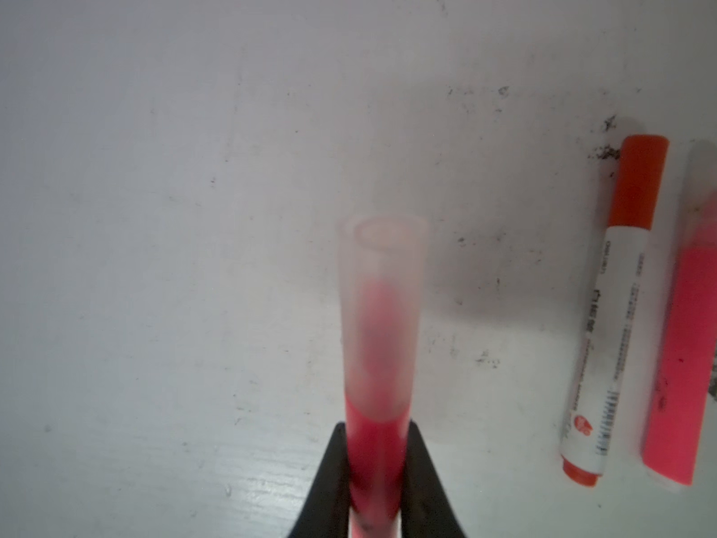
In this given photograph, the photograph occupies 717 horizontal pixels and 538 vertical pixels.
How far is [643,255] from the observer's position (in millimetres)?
120

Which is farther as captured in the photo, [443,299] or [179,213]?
[179,213]

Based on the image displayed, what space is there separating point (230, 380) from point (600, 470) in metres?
0.178

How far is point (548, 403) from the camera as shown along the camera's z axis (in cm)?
13.9

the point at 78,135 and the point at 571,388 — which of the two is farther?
the point at 78,135

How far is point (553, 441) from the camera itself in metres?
0.139

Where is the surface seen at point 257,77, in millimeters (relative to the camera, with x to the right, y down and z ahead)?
(-55, -99, 169)

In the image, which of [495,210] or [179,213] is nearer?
[495,210]

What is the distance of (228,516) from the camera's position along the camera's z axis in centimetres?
16.9

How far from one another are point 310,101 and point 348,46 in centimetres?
3.4

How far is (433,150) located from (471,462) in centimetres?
14.6

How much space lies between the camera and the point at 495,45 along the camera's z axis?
0.146 metres

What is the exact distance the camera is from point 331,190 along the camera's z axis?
16.0cm

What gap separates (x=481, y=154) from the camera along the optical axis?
5.76 inches

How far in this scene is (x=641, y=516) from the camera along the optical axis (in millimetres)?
131

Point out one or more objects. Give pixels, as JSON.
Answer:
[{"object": "pink pen", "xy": [374, 415]}]

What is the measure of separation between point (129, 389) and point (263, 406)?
0.264 feet

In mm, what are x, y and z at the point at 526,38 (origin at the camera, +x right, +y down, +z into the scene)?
(84, -107, 143)
